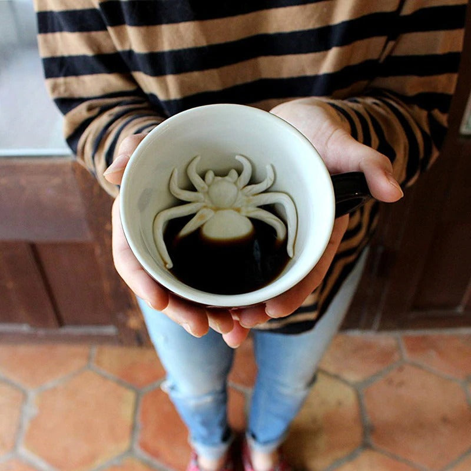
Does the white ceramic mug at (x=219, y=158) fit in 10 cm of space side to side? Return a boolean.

True

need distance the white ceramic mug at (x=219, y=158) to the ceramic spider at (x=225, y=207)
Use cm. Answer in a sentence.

It's about 2.2 cm.

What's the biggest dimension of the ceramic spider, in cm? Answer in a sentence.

I'd put the ceramic spider at 6.1 cm.

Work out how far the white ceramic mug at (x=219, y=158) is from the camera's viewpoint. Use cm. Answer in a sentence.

The white ceramic mug at (x=219, y=158) sits about 32.6 cm away.

